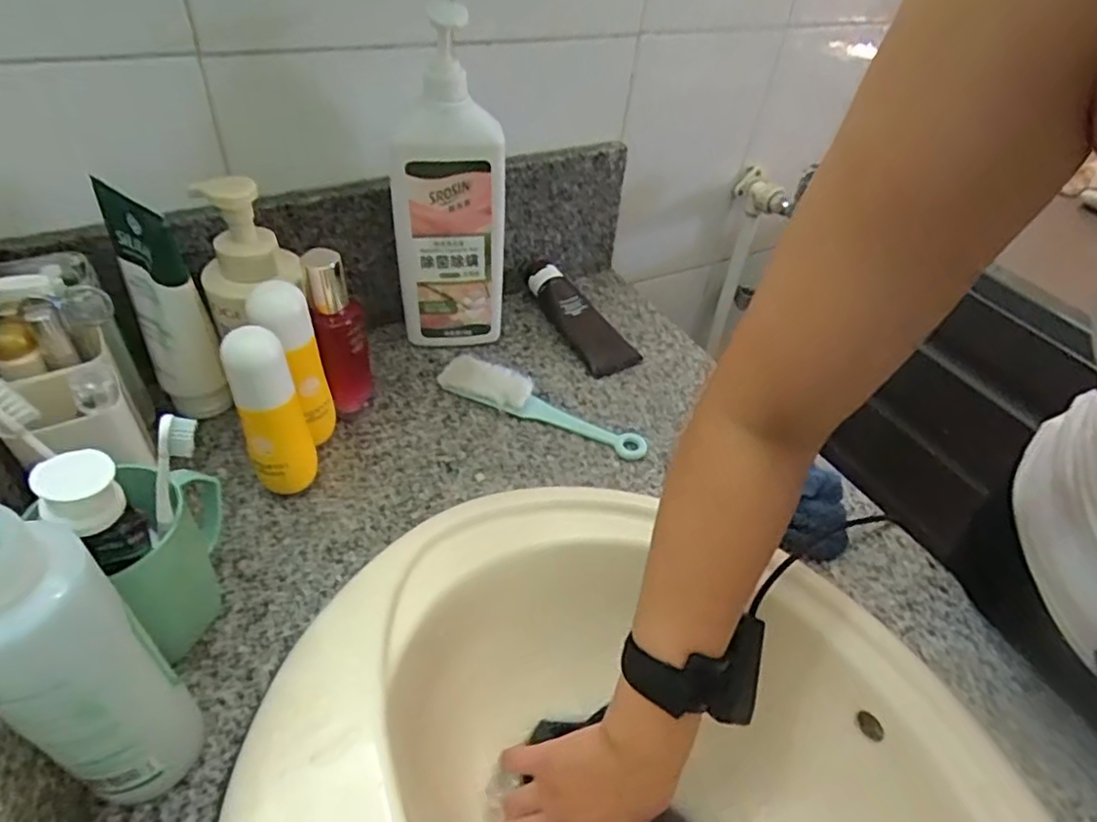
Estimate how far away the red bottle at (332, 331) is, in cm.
54.9
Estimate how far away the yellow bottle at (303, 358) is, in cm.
52.0
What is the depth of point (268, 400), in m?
0.470
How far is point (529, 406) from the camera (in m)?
0.601
